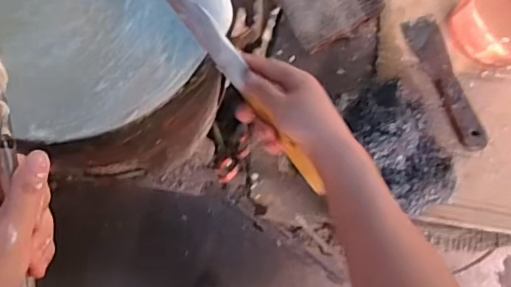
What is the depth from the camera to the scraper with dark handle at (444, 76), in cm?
64.6
